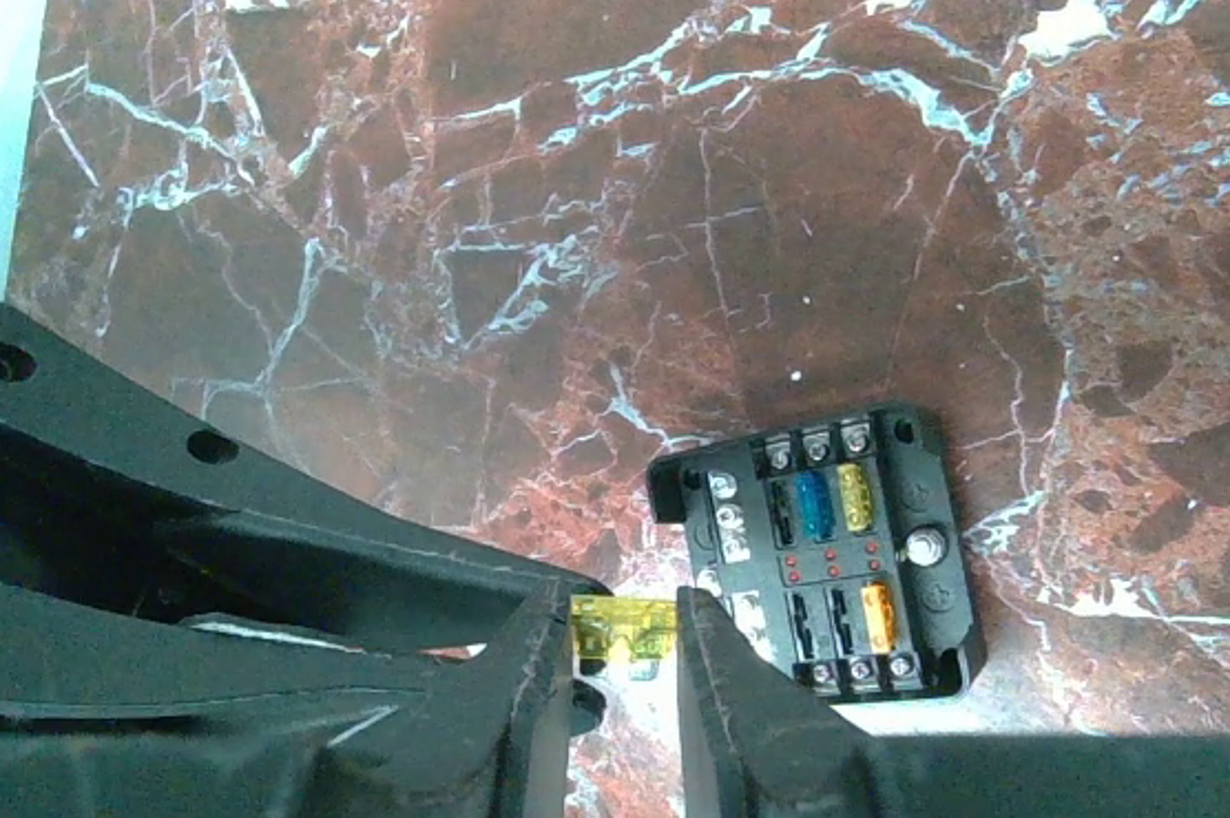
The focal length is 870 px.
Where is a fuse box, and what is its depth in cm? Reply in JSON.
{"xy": [826, 544], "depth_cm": 25.7}
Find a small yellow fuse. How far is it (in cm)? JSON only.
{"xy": [627, 628], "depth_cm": 14.2}
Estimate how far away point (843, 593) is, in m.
0.255
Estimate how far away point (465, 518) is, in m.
0.364
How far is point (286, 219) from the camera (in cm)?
41.6
